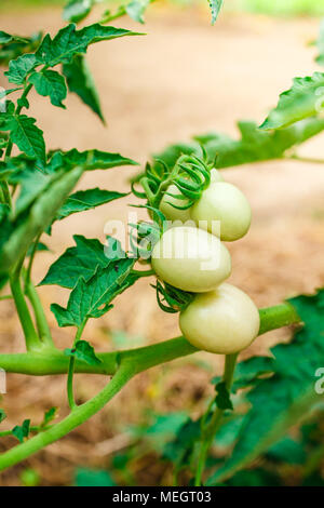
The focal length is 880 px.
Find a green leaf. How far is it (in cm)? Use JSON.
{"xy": [75, 42], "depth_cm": 49.6}
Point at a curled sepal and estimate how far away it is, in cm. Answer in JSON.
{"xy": [144, 238], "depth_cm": 48.8}
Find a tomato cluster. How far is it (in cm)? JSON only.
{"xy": [207, 266], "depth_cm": 47.2}
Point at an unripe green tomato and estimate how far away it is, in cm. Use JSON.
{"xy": [220, 320], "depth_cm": 48.6}
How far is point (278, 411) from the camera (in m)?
0.522
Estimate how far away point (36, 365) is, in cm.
51.8
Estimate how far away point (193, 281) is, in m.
0.473
